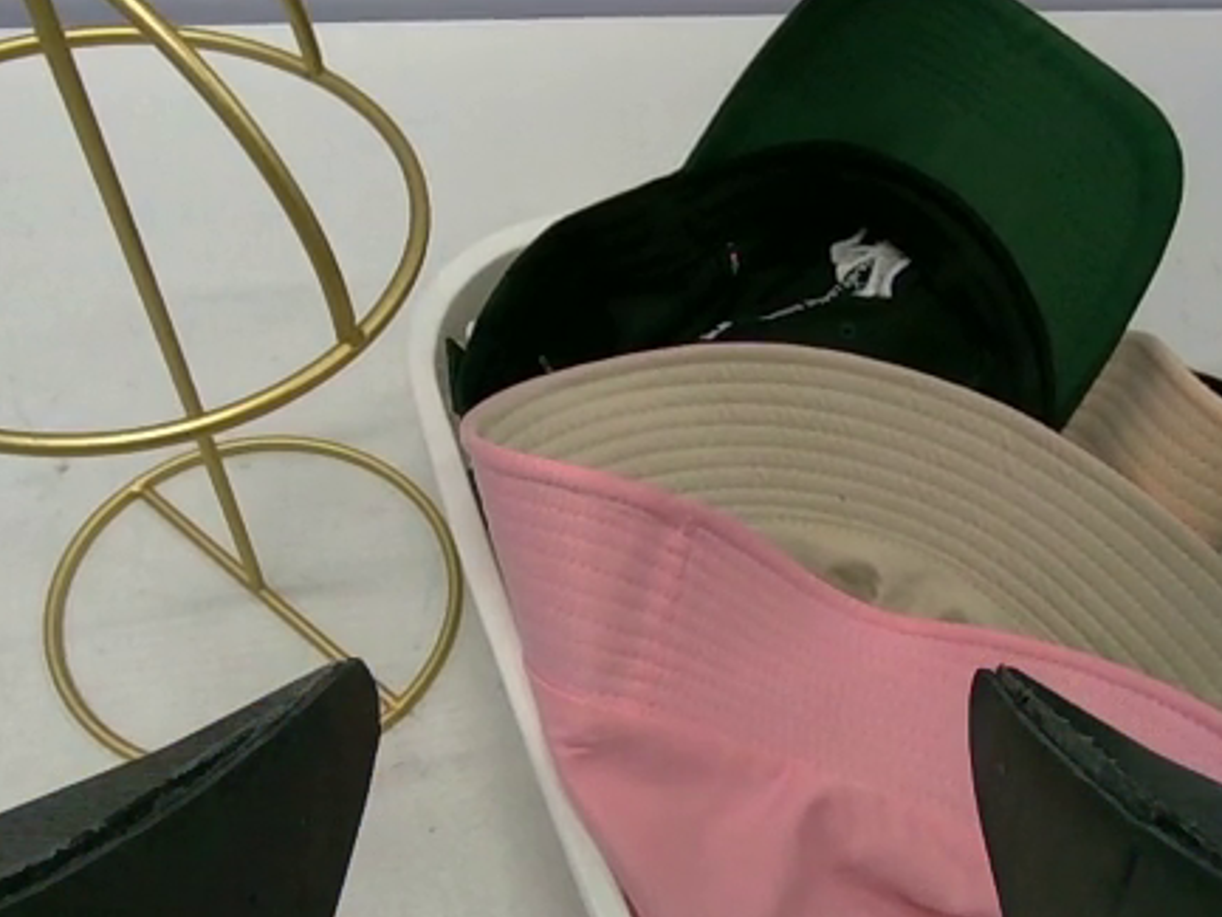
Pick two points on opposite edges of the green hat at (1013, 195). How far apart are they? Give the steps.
Actual size ~ 15.3 cm
Edges: (777, 29), (1144, 288)
Size in pixels = sqrt((1144 - 777)**2 + (288 - 29)**2) = 449 px
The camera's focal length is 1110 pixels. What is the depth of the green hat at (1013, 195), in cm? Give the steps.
Depth = focal length * actual size / size in pixels = 1110 * 15.3 / 449 = 37.8 cm
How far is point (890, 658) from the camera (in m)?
0.336
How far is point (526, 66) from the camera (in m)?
0.600
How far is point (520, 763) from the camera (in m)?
0.388
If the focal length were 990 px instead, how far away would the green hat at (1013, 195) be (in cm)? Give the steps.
Depth = focal length * actual size / size in pixels = 990 * 15.3 / 449 = 33.7 cm
